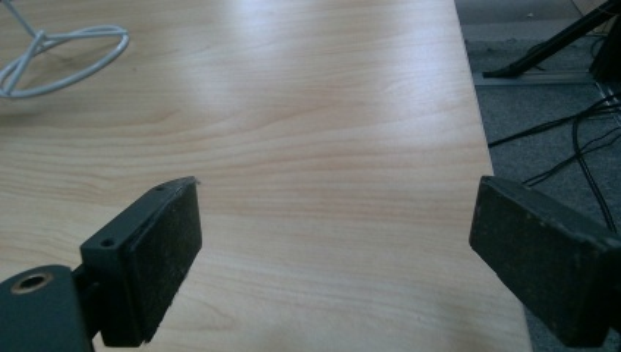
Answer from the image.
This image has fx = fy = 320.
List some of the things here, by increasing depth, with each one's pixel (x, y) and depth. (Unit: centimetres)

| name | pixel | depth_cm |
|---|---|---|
| black cable | [605, 210] | 80.8 |
| black cable | [544, 176] | 91.1 |
| black cable | [596, 109] | 102.3 |
| black metal stand leg | [560, 44] | 103.9 |

